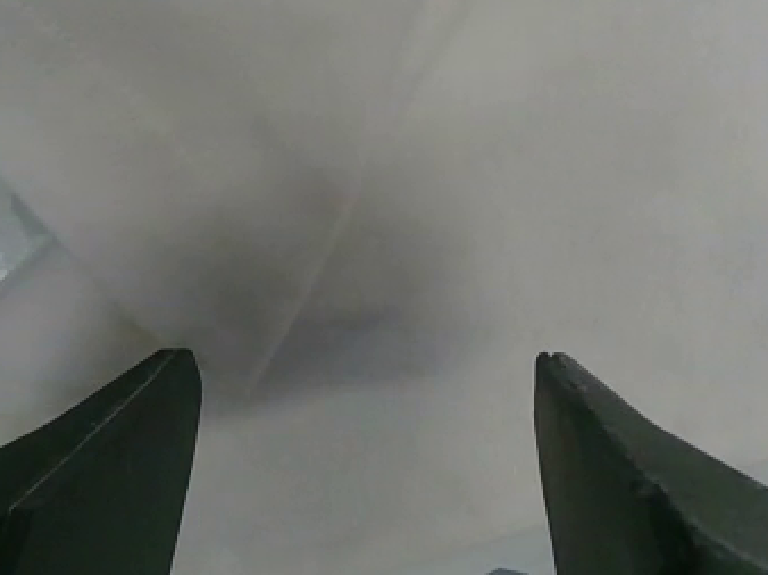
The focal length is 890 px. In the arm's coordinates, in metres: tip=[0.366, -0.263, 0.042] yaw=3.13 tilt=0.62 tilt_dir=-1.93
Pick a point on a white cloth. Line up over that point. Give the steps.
White cloth: pixel (430, 28)
Where the gripper would land: (335, 310)
Gap right in the image ≈ 0.018 m
Gap up in the image ≈ 0.054 m
Image right, in the arm's axes = (cos(yaw), sin(yaw)) = (cos(3.13), sin(3.13)) = (-1.000, 0.012)
Image up, in the arm's axes = (-sin(yaw), cos(yaw)) = (-0.012, -1.000)
Move = gap right * image right + gap up * image up = 0.018 * (-1.000, 0.012) + 0.054 * (-0.012, -1.000) = (-0.019, -0.054) m
Goal = tip + move = (0.366, -0.263) + (-0.019, -0.054) = (0.347, -0.317) m
Distance to move = sqrt((-0.019)^2 + (-0.054)^2) = 0.057 m
Lined up before moving (within 0.02 m)? 0.057 >= 0.02, so no
